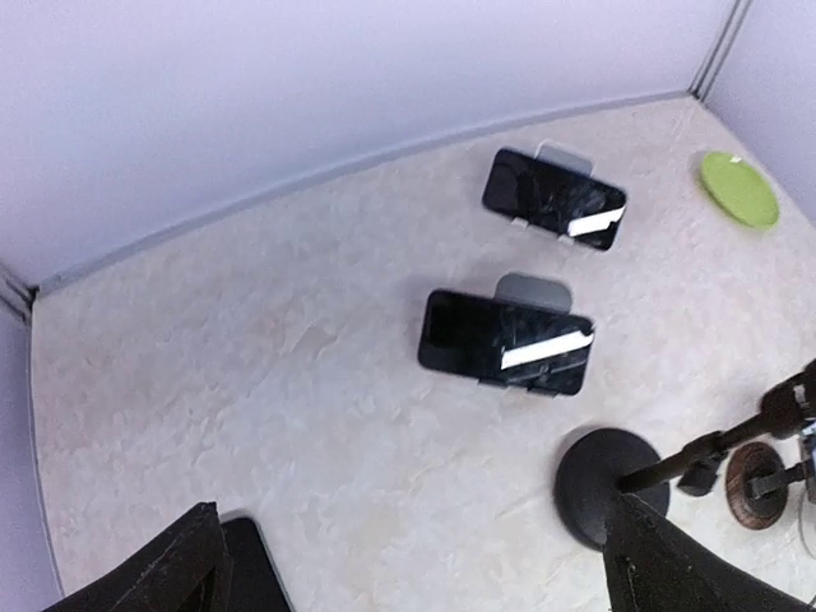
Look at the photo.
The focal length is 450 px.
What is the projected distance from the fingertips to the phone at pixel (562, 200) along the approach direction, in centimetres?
38
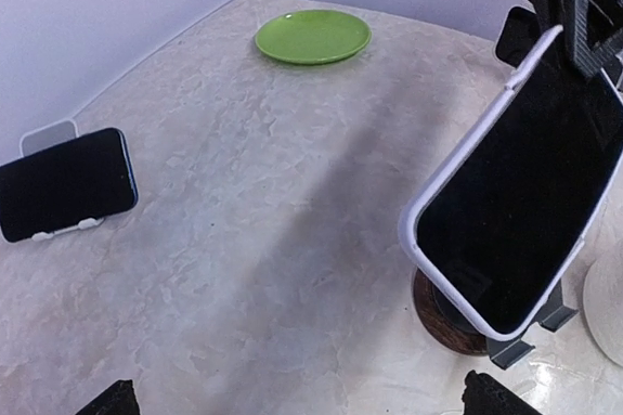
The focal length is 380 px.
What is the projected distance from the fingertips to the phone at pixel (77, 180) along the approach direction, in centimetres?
21
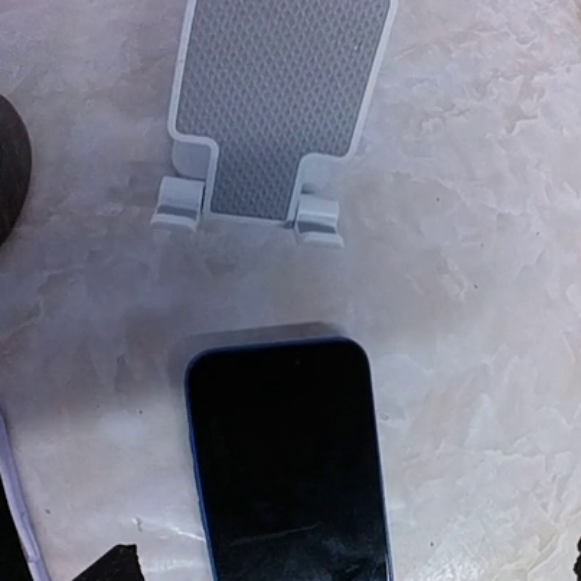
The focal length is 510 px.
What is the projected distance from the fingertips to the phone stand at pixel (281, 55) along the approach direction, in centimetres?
11
